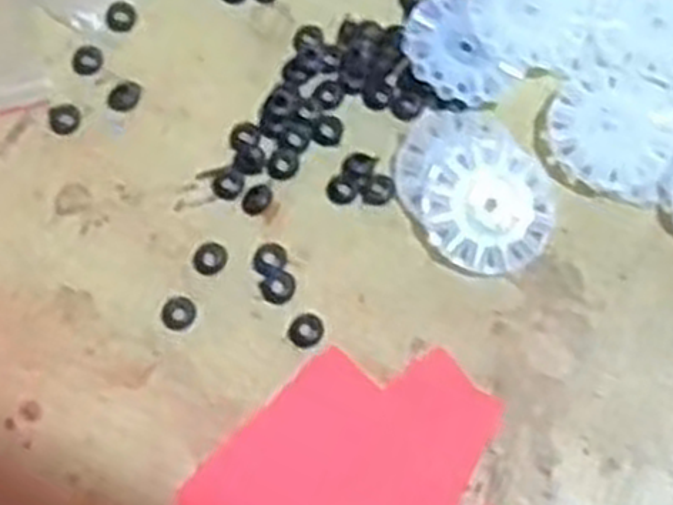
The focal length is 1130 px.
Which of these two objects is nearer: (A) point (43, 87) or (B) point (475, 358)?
(B) point (475, 358)

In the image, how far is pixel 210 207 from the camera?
35.0 cm

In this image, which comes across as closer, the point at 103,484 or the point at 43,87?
the point at 103,484

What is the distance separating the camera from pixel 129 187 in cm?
35.4

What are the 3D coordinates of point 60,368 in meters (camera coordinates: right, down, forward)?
(-0.079, 0.033, 0.335)

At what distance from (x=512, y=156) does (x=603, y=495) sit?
3.98 inches

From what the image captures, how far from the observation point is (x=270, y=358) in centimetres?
33.3

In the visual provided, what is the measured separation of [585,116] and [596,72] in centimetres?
1.6

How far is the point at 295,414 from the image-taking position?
327 mm

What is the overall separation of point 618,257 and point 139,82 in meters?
0.162

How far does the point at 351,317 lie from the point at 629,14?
0.133 metres

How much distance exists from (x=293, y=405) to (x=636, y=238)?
4.52 inches

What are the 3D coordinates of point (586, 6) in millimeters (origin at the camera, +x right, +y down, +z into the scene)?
(81, -80, 359)

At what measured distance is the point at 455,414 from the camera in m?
0.325

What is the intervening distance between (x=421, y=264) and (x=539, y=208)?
3.9 cm

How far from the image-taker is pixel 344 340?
0.333 meters

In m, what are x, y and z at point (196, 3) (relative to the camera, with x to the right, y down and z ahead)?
(-0.047, -0.083, 0.376)

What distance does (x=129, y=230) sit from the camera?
350mm

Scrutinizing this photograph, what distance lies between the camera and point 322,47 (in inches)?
14.29

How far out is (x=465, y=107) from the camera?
0.349m
